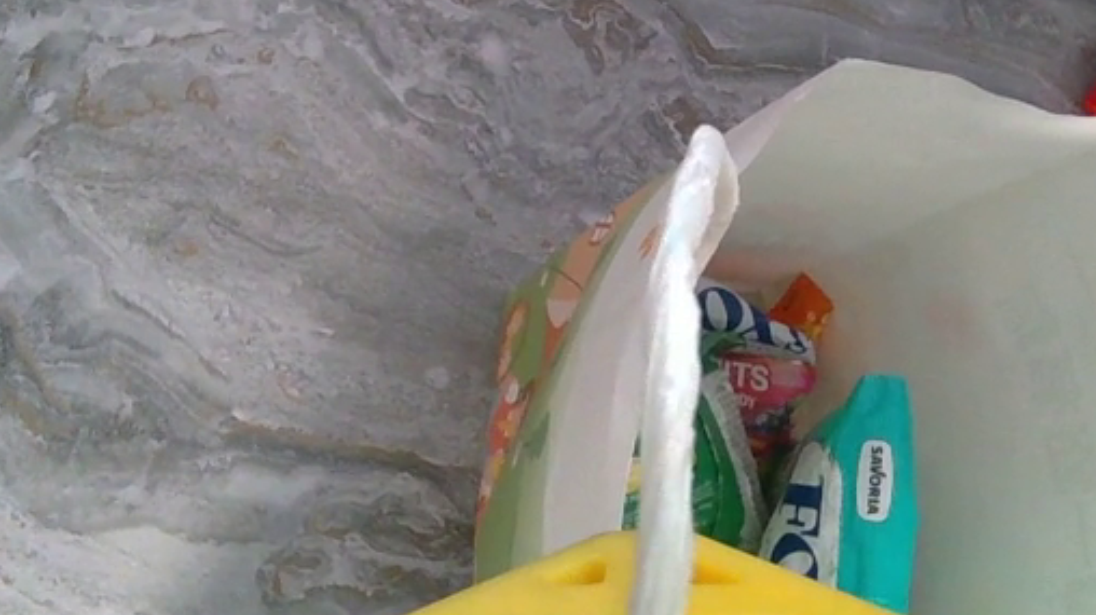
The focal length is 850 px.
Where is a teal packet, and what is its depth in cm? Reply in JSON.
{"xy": [842, 525], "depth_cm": 25.3}
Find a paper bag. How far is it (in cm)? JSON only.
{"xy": [1073, 285], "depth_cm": 25.8}
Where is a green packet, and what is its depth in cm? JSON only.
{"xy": [728, 501], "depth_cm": 27.6}
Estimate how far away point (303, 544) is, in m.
0.346
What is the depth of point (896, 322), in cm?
32.8
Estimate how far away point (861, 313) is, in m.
0.345
